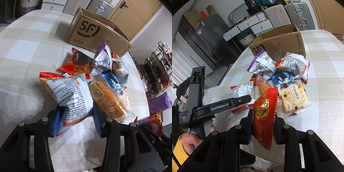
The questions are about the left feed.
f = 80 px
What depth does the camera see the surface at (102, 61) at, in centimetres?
I'd estimate 16.2 cm.
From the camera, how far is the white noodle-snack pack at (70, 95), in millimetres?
Roughly 93 mm.
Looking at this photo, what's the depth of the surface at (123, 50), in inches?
The depth is 10.2 in.
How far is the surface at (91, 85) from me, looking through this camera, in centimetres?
Roughly 16.2 cm from the viewpoint.
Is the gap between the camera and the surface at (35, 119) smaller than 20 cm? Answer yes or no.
Yes
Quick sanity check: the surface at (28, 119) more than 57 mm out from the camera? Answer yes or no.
Yes
